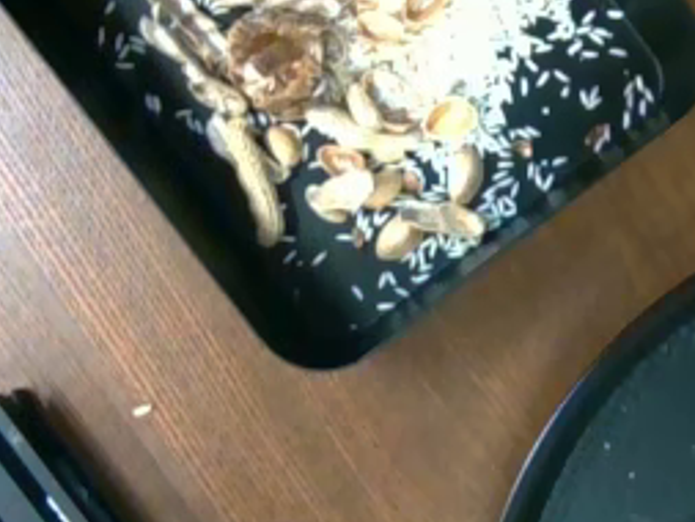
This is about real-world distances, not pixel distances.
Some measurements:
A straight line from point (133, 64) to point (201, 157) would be 4cm long.
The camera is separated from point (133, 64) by 37cm.
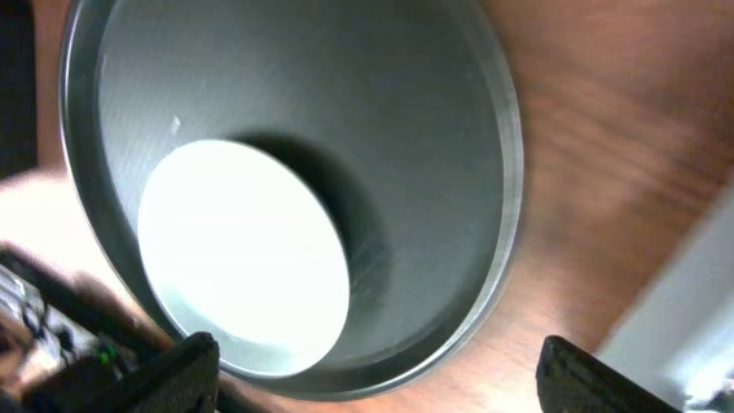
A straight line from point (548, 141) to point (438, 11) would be 10cm long.
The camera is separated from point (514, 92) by 23cm.
